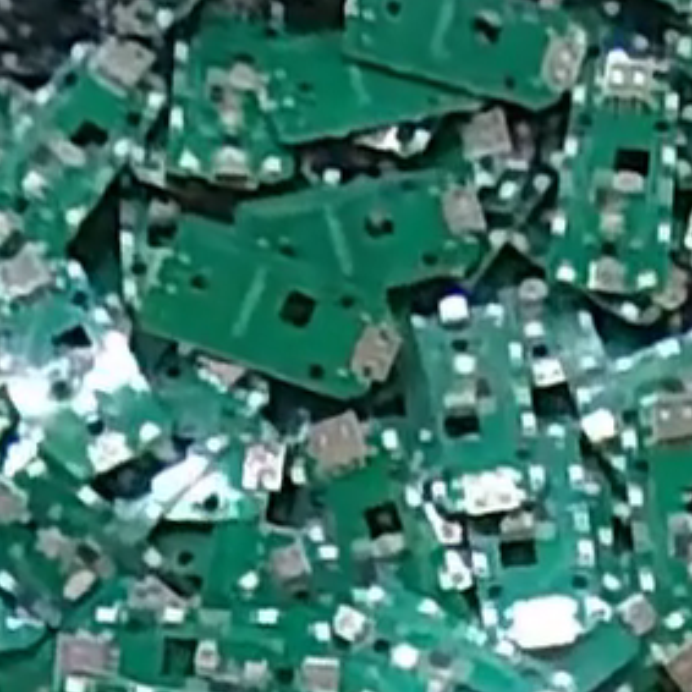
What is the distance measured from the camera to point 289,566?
0.40m

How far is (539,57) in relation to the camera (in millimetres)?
448

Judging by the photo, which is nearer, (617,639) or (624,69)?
(617,639)

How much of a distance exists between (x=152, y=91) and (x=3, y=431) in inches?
3.94

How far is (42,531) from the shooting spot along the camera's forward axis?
39.6 centimetres

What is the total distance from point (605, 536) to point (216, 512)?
0.320 feet

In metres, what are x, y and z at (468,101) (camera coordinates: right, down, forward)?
(0.034, -0.066, 0.448)

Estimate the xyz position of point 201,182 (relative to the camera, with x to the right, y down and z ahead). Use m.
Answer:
(-0.037, -0.042, 0.439)

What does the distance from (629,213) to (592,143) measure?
2.3cm

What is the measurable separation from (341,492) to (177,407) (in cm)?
4.6

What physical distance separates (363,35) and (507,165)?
5.2 centimetres

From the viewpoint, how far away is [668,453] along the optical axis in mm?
406

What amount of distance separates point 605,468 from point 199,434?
0.10m

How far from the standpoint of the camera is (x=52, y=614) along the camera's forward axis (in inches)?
15.57

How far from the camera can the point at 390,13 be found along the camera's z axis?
1.480 feet

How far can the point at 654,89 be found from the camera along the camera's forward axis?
0.45m

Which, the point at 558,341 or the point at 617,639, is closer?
the point at 617,639

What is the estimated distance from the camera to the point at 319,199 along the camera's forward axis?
0.44 m

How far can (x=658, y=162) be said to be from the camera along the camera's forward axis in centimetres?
43.6

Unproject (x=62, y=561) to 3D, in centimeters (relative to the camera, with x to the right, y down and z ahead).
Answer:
(-6.8, 5.2, 39.7)
